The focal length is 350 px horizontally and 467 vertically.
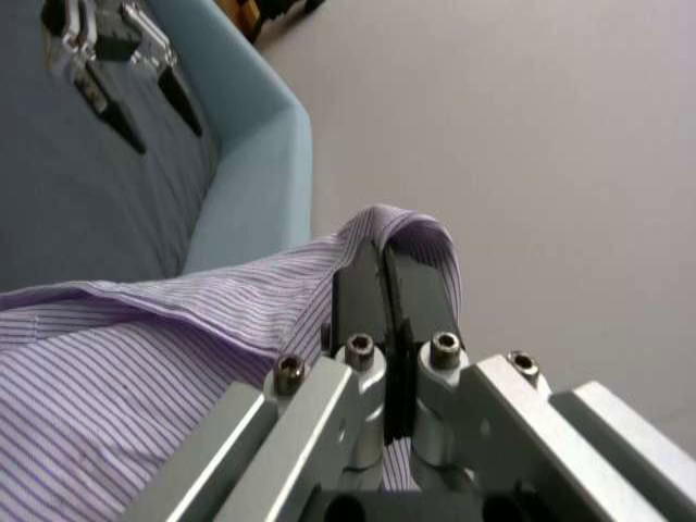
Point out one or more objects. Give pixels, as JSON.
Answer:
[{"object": "pinched cloth", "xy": [397, 234]}]

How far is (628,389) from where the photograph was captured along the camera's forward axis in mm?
445

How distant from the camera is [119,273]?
0.805 m

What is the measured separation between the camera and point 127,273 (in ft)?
2.728

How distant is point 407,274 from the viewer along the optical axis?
0.397 ft
